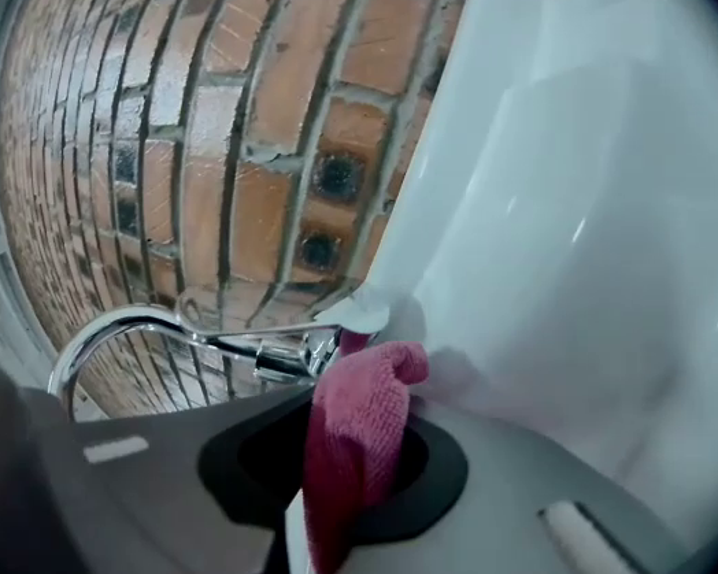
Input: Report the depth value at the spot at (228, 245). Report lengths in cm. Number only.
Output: 17.0
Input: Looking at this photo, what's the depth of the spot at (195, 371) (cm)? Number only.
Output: 27.4
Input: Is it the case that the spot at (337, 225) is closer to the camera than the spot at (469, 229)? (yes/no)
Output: No
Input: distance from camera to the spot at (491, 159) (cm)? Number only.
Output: 10.3
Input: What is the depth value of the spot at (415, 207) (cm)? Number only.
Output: 13.6
